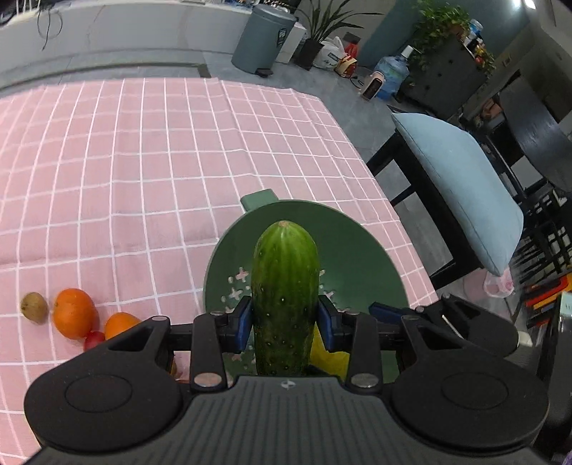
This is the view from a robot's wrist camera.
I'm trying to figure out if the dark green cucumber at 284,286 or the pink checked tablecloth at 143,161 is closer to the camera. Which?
dark green cucumber

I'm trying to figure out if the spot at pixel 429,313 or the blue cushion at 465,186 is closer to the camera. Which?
spot at pixel 429,313

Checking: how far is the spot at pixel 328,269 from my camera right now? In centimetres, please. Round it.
30

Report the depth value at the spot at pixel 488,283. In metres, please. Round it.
1.04

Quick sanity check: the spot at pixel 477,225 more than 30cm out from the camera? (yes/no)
Yes

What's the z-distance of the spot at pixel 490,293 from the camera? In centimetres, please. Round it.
102

